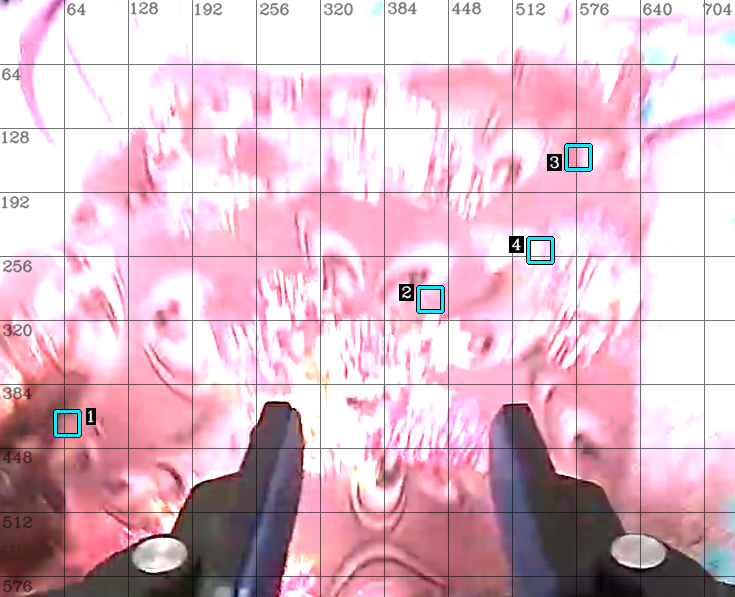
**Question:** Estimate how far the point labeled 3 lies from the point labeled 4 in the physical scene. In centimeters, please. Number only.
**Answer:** 4.9

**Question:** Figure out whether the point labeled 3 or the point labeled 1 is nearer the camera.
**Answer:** point labeled 1

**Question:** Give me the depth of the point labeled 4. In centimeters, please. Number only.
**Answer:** 22.4

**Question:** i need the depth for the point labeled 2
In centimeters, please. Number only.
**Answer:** 21.9

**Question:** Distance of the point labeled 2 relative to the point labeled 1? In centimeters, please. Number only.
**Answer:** 12.4

